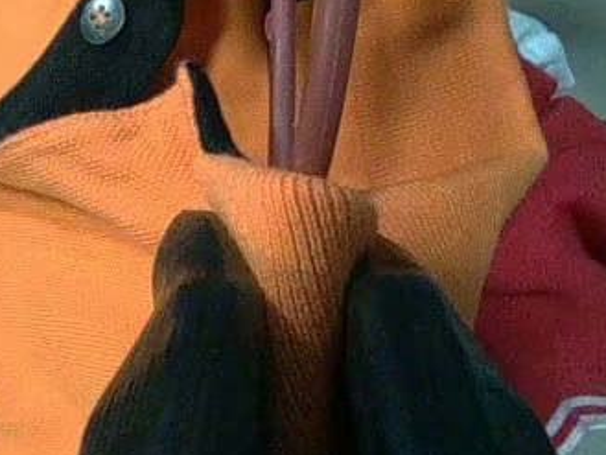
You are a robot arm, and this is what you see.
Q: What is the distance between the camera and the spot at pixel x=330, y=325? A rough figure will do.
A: 3 in.
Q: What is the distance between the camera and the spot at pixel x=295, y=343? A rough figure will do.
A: 3 in.
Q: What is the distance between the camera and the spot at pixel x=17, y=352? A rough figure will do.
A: 6 in.
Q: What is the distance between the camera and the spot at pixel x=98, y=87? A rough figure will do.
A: 5 in.
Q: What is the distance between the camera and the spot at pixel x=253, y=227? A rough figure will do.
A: 3 in.
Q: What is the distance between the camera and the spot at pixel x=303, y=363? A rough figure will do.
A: 3 in.
